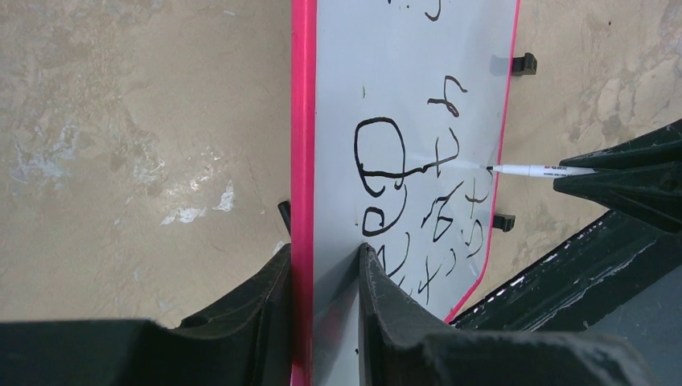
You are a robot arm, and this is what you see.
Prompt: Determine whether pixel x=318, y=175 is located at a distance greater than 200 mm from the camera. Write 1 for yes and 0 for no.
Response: 0

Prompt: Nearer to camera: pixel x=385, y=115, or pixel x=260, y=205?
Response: pixel x=385, y=115

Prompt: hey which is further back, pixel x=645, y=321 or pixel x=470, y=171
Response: pixel x=645, y=321

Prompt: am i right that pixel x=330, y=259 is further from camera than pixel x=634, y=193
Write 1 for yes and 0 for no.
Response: 0

